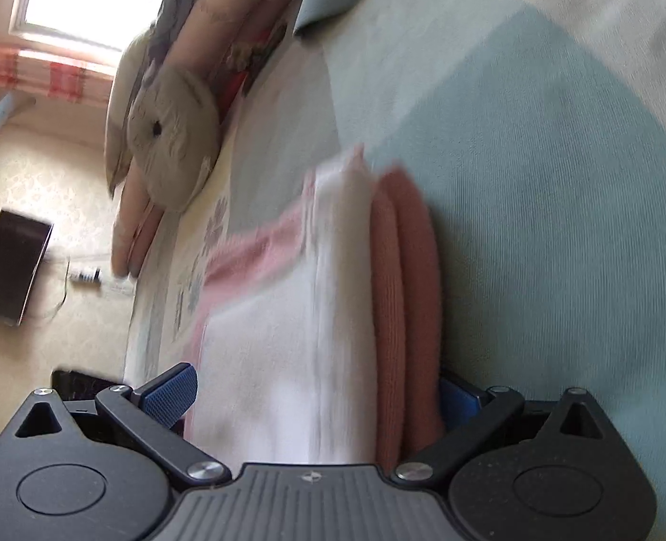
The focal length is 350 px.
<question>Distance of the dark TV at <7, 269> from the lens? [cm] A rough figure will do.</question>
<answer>It's about 141 cm away.</answer>
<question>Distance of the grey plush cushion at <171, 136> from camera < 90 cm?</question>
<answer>yes</answer>
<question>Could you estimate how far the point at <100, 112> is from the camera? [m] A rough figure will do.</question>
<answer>Estimated at 2.16 m.</answer>
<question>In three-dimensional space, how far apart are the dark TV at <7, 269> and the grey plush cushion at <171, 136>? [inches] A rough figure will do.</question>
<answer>I get 69 in.</answer>
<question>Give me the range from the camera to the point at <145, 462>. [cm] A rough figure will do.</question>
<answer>Approximately 5 cm.</answer>
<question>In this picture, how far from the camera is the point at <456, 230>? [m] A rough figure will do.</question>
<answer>It's roughly 0.15 m from the lens.</answer>
